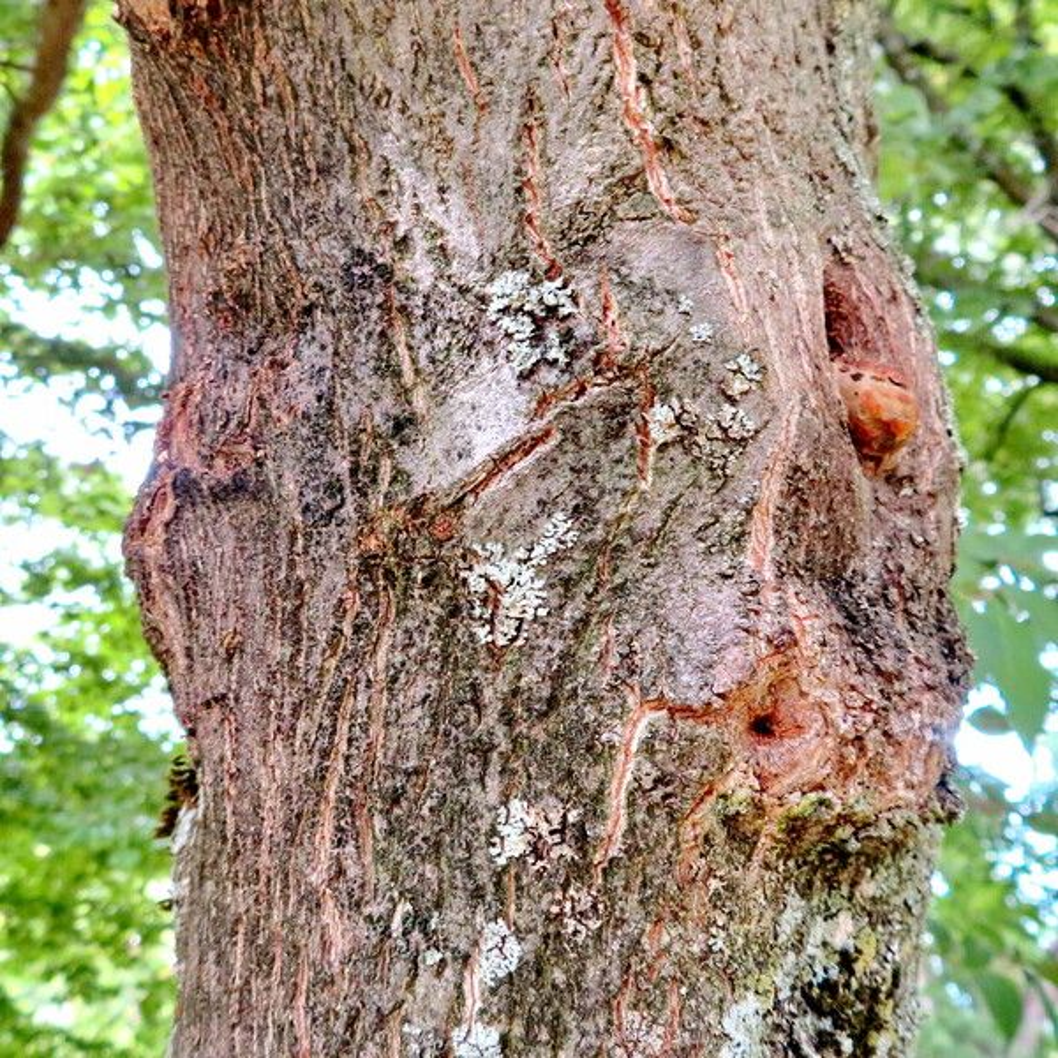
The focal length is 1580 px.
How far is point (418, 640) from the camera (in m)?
0.51
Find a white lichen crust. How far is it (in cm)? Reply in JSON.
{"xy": [514, 584], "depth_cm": 50.1}
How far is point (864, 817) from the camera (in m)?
0.50
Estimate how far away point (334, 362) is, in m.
0.54
